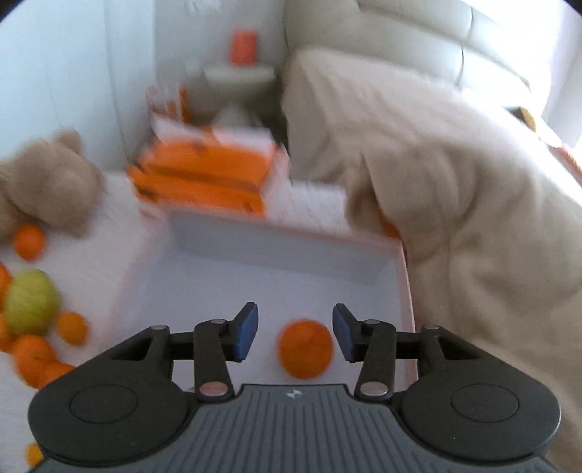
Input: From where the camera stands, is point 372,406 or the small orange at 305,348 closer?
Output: Point 372,406
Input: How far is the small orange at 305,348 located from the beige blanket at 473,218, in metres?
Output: 0.167 metres
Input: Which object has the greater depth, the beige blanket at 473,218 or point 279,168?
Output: Point 279,168
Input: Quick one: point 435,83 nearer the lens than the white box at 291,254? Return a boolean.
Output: False
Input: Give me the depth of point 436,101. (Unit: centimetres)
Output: 74.3 centimetres
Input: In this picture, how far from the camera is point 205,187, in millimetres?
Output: 238 millimetres
